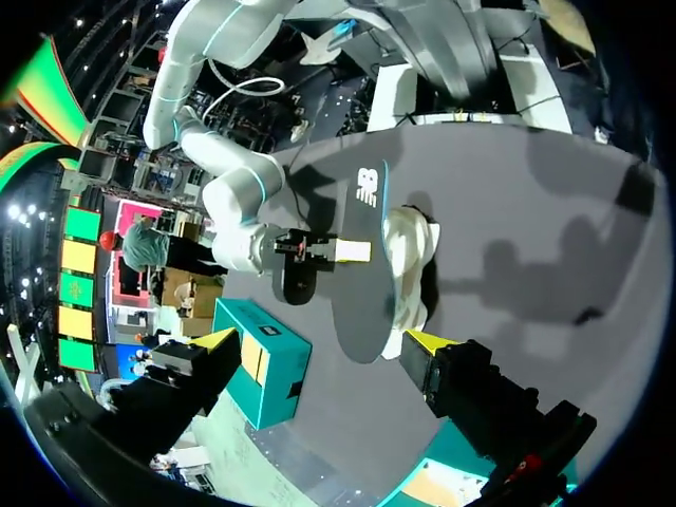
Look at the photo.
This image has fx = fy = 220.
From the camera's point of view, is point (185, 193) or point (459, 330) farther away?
point (185, 193)
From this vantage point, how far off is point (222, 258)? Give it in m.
0.435
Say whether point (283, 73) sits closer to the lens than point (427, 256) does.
no
